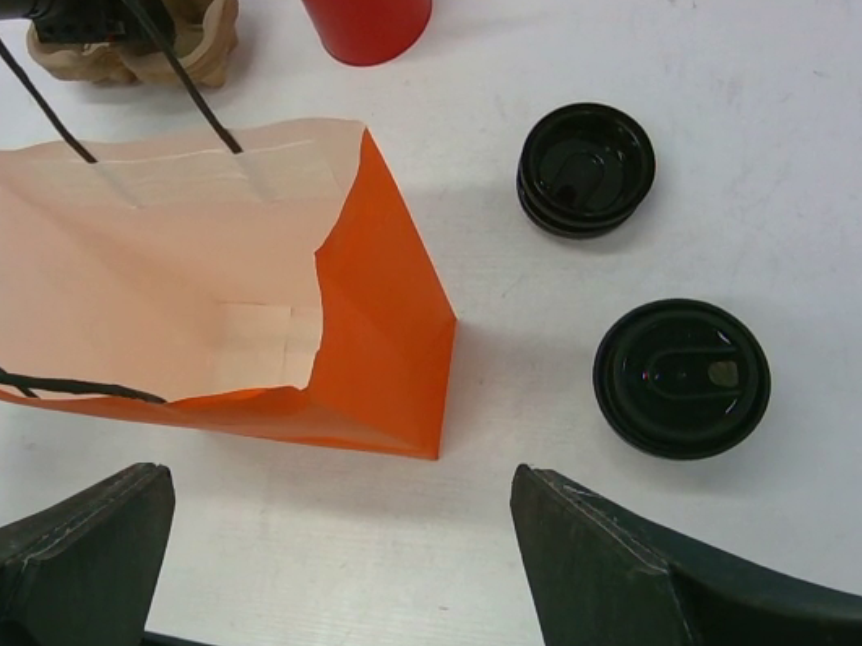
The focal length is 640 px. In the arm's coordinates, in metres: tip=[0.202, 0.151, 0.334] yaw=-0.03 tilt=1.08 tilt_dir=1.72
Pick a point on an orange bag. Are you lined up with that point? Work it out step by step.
Orange bag: at (257, 289)
Where the gripper would land if lowered vertically: (480, 477)
Error right in the picture ≈ -0.157 m
Error up in the picture ≈ 0.139 m
Picture right, in the arm's axes = (cos(yaw), sin(yaw)) = (cos(-0.03), sin(-0.03)) = (1.000, -0.030)
Picture up, in the arm's axes = (-sin(yaw), cos(yaw)) = (0.030, 1.000)
Move = error right * picture right + error up * picture up = -0.157 * (1.000, -0.030) + 0.139 * (0.030, 1.000) = (-0.153, 0.144) m
New position = tip + move = (0.202, 0.151) + (-0.153, 0.144) = (0.049, 0.295) m
Distance to move = sqrt((-0.153)^2 + 0.144^2) = 0.210 m
Lined up (within 0.02 m)? 0.210 >= 0.02, so no
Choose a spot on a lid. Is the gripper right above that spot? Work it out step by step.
Lid: at (682, 378)
Where the gripper would land if lowered vertically: (480, 477)
Error right in the picture ≈ 0.118 m
Error up in the picture ≈ 0.049 m
Picture right, in the arm's axes = (cos(yaw), sin(yaw)) = (cos(-0.03), sin(-0.03)) = (1.000, -0.030)
Picture up, in the arm's axes = (-sin(yaw), cos(yaw)) = (0.030, 1.000)
Move = error right * picture right + error up * picture up = 0.118 * (1.000, -0.030) + 0.049 * (0.030, 1.000) = (0.119, 0.045) m
New position = tip + move = (0.202, 0.151) + (0.119, 0.045) = (0.321, 0.196) m
Distance to move = sqrt(0.119^2 + 0.045^2) = 0.127 m
Lined up (within 0.02 m)? 0.127 >= 0.02, so no
